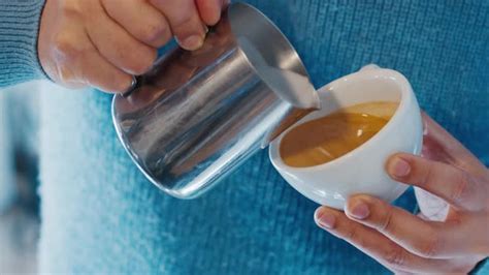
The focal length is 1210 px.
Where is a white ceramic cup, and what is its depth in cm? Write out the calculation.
Location: (368, 153)
Edge pixels: (314, 201), (406, 80)
Apparent span = √((406 − 314)² + (201 − 80)²) = 152 px
Physical span ≈ 8.5 cm
Distance = focal length × physical span / apparent span = 1210 × 8.5 / 152 = 67.7 cm
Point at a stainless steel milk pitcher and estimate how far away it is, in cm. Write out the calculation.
Location: (214, 104)
Edge pixels: (135, 162), (290, 44)
Apparent span = √((290 − 135)² + (162 − 44)²) = 195 px
Physical span ≈ 10.8 cm
Distance = focal length × physical span / apparent span = 1210 × 10.8 / 195 = 67.0 cm
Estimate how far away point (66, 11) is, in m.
0.674
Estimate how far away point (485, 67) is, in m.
0.792
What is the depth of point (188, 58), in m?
0.672
